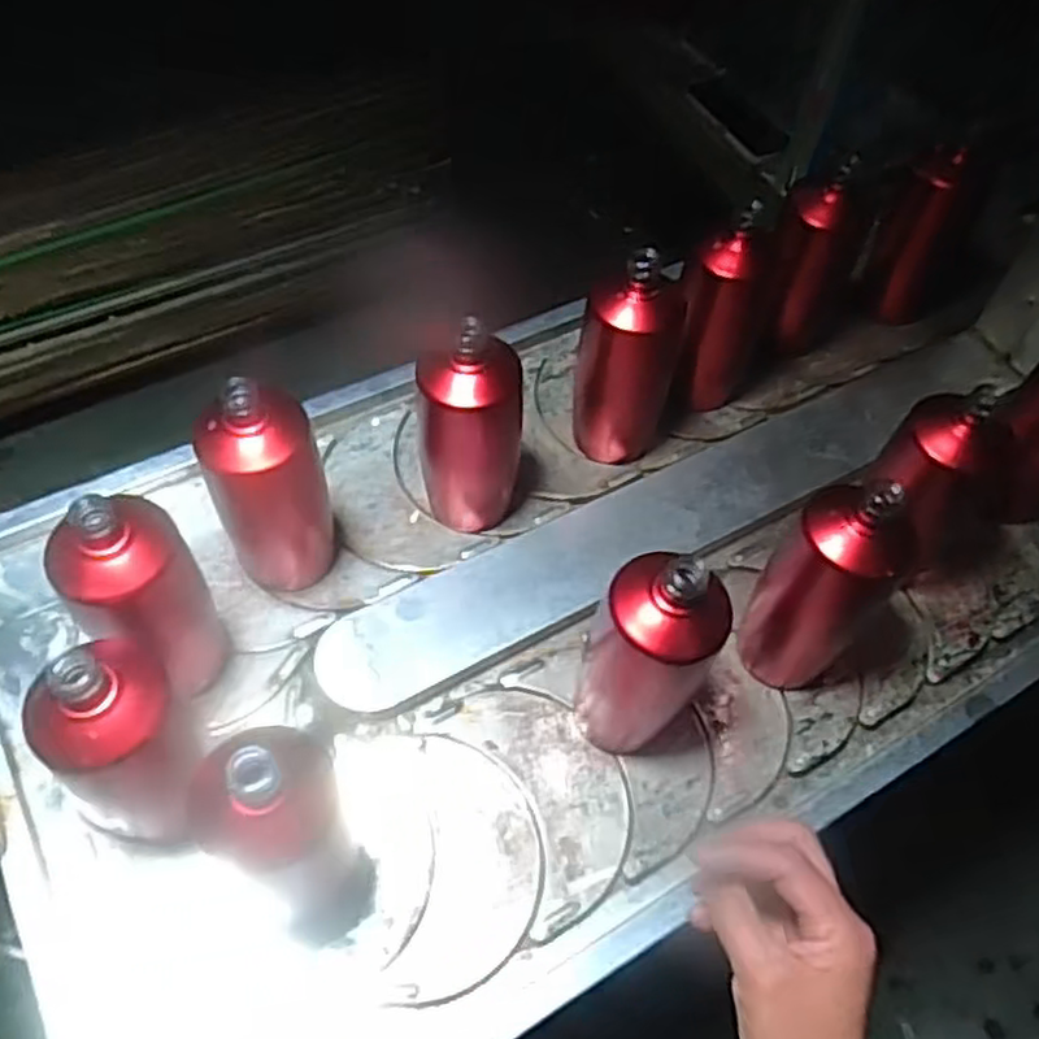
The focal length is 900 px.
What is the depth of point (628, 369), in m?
0.75
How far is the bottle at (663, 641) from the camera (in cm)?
62.6
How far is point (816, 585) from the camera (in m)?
0.63
